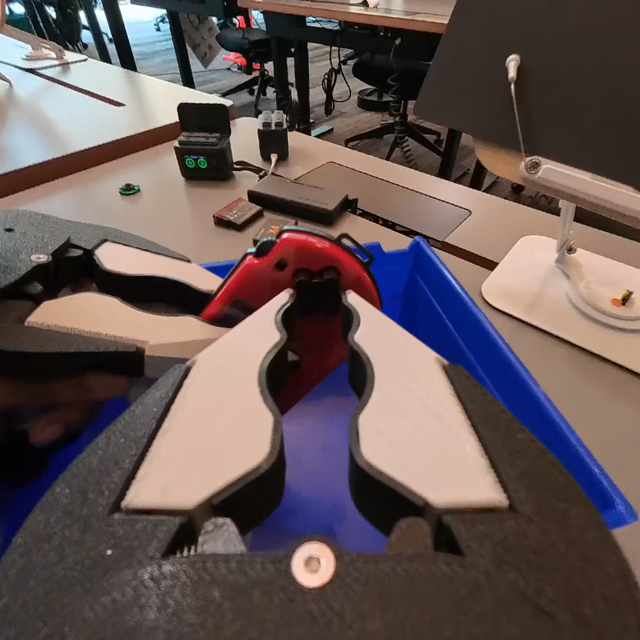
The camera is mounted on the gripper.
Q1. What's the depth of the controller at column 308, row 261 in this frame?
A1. 148 mm

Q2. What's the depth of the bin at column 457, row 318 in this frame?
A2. 249 mm

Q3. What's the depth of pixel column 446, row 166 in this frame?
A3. 2014 mm

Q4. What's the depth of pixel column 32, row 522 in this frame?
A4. 61 mm

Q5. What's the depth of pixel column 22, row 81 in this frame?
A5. 889 mm

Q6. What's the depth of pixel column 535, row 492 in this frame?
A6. 64 mm

